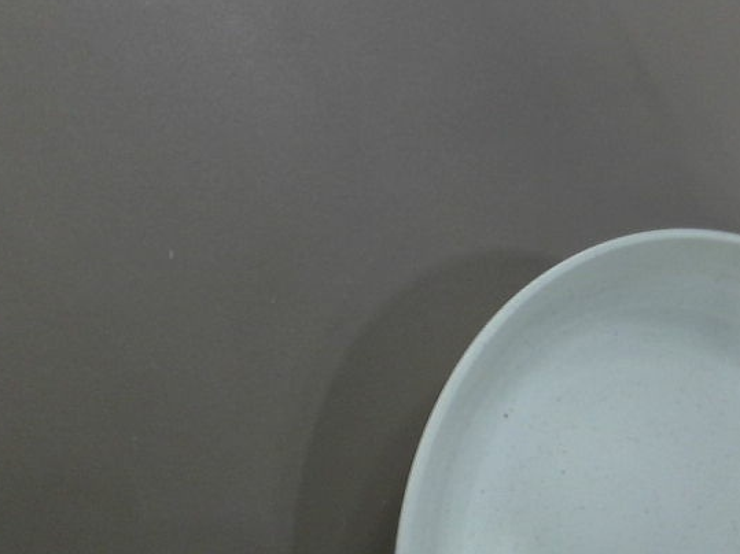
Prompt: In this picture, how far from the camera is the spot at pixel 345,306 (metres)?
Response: 0.18 metres

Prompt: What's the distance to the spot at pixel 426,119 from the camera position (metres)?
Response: 0.21 metres

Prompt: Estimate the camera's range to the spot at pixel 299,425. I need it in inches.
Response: 7 inches

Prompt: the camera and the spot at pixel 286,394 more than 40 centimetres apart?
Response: No

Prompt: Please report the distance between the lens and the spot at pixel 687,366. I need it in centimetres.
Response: 22 centimetres

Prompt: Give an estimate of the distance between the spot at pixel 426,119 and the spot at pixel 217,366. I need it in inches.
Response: 4 inches

